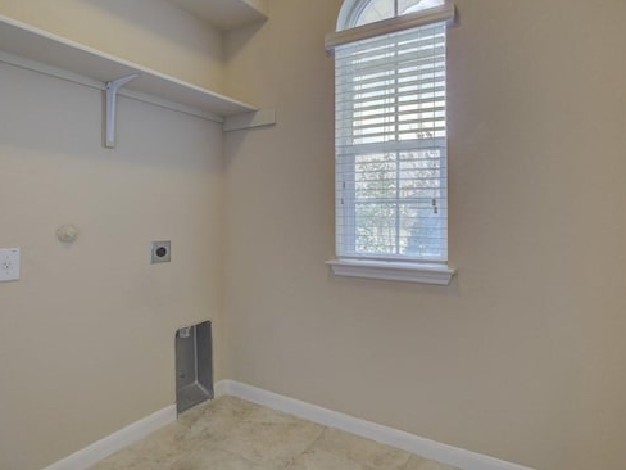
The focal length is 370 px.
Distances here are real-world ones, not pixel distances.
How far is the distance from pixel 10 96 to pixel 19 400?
1203 mm

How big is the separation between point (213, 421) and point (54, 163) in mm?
1535

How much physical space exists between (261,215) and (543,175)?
1493mm

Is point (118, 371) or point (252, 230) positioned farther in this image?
point (252, 230)

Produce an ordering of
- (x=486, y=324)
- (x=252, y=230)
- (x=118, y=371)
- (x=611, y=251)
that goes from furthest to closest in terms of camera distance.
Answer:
(x=252, y=230) > (x=118, y=371) > (x=486, y=324) > (x=611, y=251)

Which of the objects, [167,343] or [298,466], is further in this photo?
[167,343]

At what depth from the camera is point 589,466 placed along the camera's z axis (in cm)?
141

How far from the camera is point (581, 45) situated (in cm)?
140

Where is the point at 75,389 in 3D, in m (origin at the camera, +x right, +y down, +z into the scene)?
(-1.07, 0.70, 1.73)

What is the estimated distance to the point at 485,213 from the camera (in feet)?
5.23

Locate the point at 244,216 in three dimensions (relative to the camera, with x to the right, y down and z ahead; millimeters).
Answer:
(-421, -114, 2347)

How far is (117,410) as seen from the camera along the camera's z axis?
1899mm

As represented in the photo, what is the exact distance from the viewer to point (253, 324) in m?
2.34

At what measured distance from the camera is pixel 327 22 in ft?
6.64

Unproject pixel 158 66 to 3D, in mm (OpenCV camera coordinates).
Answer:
(-819, -899, 2055)

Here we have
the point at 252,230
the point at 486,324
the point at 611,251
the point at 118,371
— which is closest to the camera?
the point at 611,251

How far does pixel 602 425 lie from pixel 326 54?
83.5 inches

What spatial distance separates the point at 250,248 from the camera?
91.7 inches

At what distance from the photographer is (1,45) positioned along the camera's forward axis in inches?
56.8

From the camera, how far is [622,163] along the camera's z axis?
4.36 ft

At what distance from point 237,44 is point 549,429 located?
8.61 feet

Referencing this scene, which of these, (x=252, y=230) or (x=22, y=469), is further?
(x=252, y=230)

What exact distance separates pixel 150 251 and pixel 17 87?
0.88 metres
